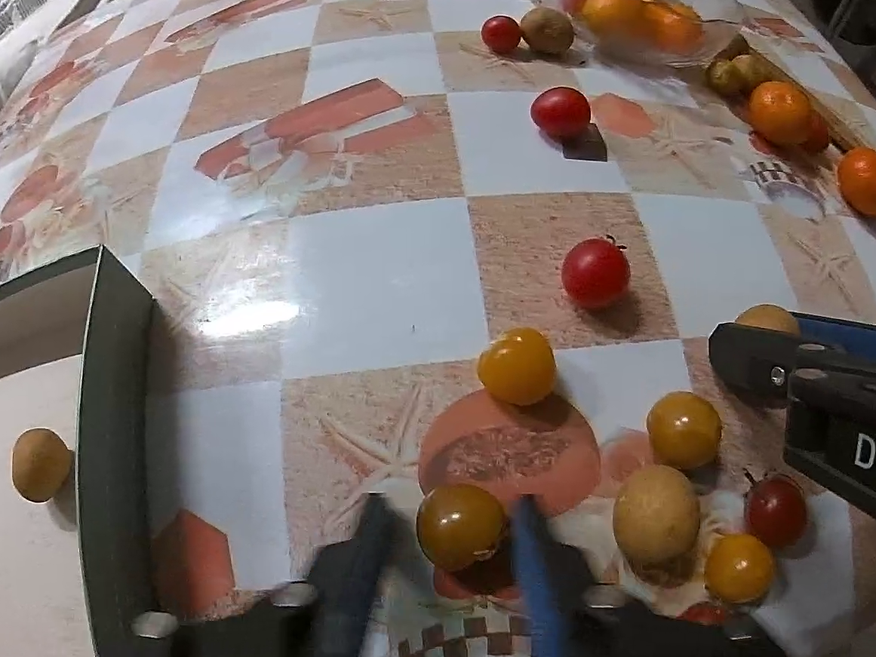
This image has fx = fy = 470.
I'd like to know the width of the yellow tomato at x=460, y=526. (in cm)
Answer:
2.3
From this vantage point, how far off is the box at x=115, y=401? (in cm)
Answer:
11.8
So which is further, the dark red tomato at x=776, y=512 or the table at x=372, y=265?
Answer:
table
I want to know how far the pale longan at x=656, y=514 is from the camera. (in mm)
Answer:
107
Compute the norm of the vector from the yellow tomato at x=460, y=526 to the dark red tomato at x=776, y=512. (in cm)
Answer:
9.4
